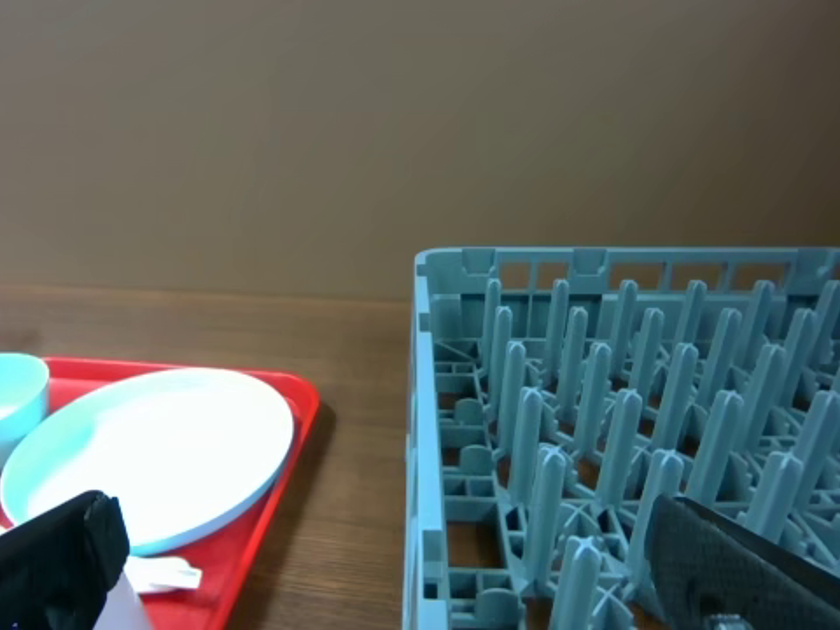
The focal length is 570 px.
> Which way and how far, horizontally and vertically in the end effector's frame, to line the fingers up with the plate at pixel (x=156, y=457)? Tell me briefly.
You'd move 16.3 cm left and 18.5 cm down.
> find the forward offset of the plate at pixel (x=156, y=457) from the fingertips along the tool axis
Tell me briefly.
24.6 cm from the fingertips.
